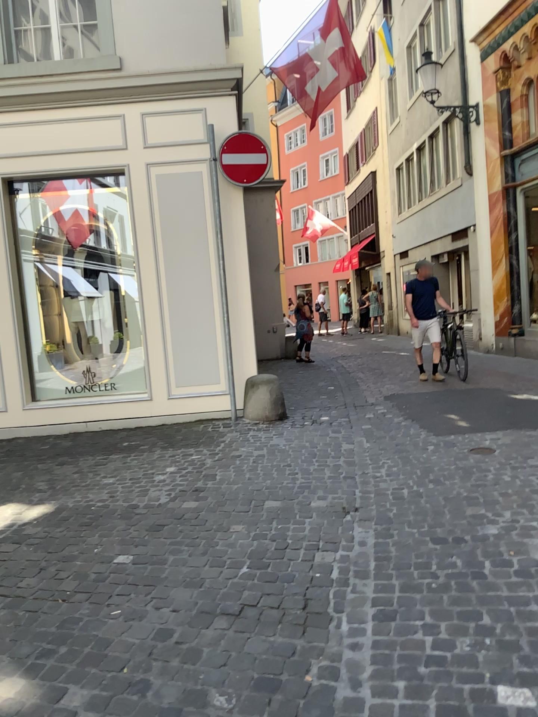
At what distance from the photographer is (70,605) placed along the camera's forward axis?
2.71 m

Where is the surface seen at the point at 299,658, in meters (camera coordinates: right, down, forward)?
(0.11, 1.14, 2.23)

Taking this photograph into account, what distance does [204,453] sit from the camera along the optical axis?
4992mm

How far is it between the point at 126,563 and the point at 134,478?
4.54 feet

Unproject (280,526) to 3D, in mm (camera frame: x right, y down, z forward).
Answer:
(59, 993, 3459)

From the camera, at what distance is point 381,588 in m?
2.69

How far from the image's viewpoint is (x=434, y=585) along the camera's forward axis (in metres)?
2.66

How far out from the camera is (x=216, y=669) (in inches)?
86.3

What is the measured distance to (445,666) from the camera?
6.91ft

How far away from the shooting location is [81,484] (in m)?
4.43

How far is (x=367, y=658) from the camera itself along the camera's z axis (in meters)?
2.20

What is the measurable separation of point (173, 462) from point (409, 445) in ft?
6.35

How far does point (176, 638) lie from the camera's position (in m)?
2.40

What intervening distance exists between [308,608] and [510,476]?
1936mm

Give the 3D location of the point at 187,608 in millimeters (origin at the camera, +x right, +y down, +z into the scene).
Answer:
(-365, 1115, 2629)

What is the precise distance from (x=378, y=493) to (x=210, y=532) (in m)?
1.16

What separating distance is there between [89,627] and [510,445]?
3.30m
